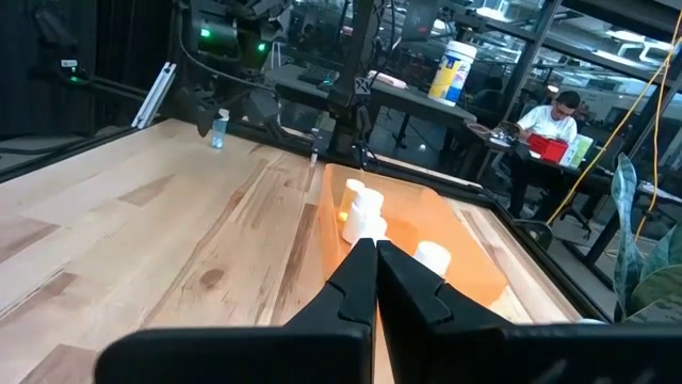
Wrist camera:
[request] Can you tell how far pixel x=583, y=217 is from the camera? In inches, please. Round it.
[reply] 128 in
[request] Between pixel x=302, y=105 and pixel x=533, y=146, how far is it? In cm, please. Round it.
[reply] 198 cm
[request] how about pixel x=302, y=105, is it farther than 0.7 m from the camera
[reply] Yes
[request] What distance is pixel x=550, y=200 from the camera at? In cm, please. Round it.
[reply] 288 cm
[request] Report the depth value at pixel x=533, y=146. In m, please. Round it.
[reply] 2.44 m
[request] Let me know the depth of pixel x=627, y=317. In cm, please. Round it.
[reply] 27 cm
